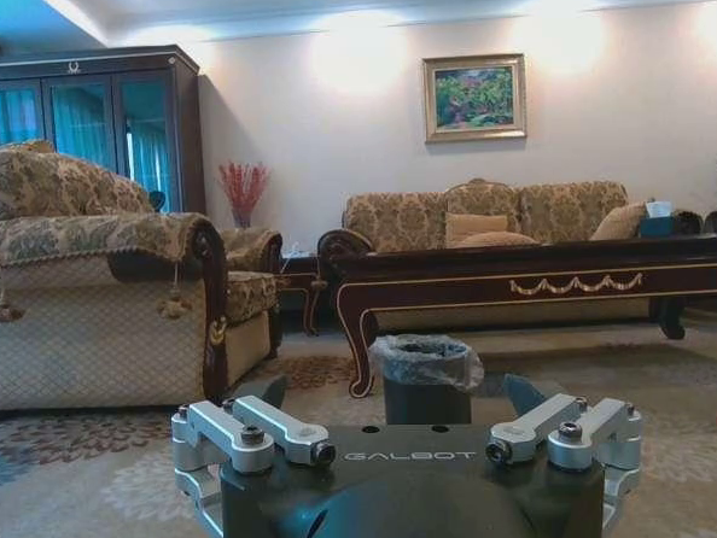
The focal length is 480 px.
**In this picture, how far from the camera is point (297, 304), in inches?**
Estimated at 149.2 in.

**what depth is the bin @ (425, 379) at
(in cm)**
Maybe 109.9 cm.

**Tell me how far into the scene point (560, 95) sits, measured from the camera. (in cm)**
370.5 cm or so.

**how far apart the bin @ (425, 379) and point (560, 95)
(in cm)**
Estimated: 338.8 cm.

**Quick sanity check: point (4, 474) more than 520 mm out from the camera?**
Yep

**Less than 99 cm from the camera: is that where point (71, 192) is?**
Nope

